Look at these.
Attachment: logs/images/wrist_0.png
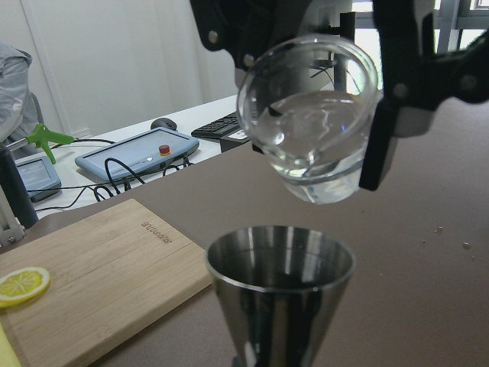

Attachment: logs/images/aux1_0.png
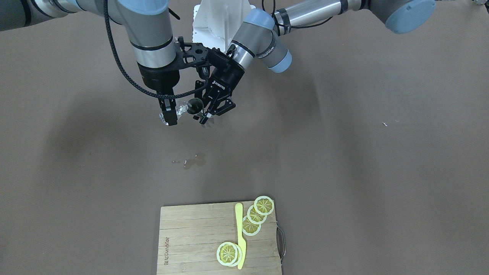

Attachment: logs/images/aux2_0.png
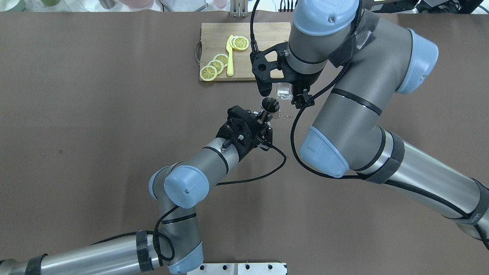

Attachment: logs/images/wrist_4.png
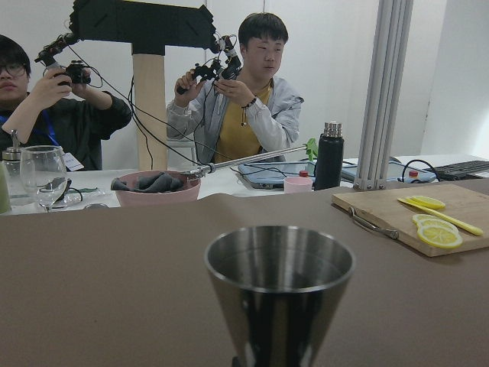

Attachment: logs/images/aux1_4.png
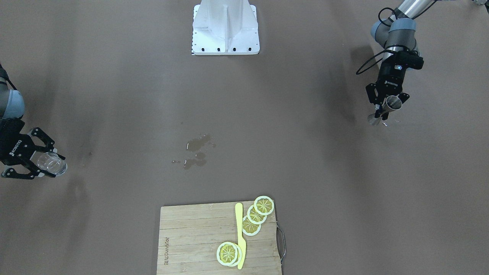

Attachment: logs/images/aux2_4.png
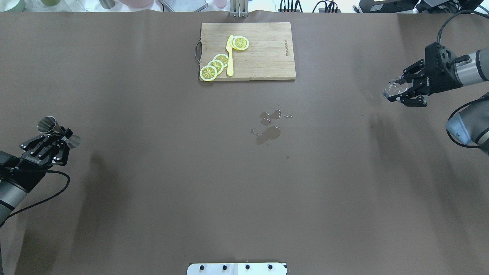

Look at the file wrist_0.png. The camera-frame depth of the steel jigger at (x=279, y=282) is 5.2 in.
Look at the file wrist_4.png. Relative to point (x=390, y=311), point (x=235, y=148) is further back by 48.6 in.
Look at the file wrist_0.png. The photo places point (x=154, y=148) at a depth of 40.2 in.
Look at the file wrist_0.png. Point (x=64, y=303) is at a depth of 15.0 in.
